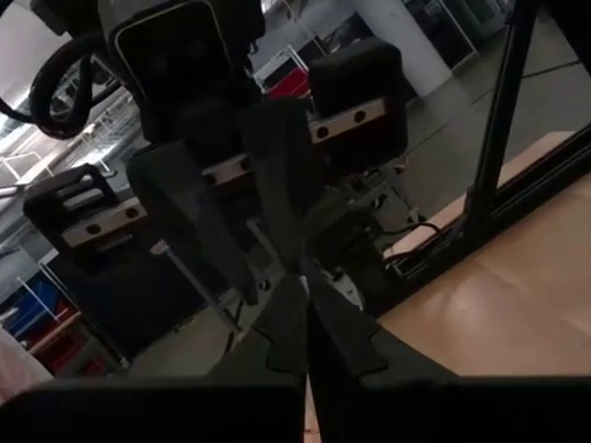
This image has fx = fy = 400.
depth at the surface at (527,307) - 360 mm
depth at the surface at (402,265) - 540 mm
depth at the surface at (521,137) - 2779 mm
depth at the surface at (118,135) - 4542 mm
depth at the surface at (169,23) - 165 mm
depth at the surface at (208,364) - 3019 mm
